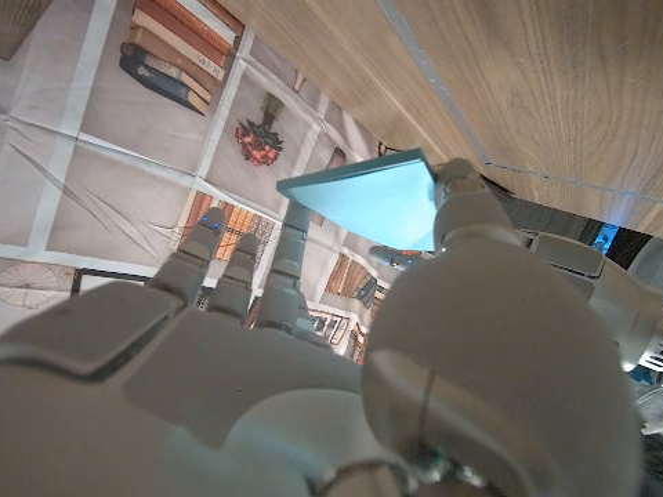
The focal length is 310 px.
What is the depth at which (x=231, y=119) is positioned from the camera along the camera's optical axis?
19.72 inches

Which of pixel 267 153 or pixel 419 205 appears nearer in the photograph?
pixel 419 205

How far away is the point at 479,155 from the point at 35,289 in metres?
0.728

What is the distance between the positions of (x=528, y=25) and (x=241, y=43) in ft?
1.266

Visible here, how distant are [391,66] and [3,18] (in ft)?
1.402

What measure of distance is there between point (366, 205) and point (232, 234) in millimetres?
469

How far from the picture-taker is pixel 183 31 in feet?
1.364

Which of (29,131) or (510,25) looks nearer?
(510,25)

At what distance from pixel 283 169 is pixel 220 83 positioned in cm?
17.8

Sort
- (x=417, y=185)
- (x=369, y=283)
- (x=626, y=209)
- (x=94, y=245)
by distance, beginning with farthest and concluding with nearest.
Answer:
(x=369, y=283) > (x=626, y=209) > (x=94, y=245) > (x=417, y=185)

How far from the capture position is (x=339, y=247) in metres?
0.799

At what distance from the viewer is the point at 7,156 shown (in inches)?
13.32

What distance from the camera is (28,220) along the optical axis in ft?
1.208

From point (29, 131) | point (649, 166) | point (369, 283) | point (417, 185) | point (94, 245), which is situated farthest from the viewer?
point (369, 283)

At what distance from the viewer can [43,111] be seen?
0.347m

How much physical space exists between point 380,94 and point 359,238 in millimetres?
403

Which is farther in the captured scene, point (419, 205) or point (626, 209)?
point (626, 209)

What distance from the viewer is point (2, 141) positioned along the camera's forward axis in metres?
0.332

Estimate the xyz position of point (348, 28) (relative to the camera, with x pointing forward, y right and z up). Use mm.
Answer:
(360, 18, 231)

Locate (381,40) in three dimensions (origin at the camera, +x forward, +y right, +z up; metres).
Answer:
(0.356, 0.055, 0.215)

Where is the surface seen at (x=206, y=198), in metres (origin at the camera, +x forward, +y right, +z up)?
(0.516, -0.215, 0.079)

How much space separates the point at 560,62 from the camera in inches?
11.06

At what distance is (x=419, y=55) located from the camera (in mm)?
357
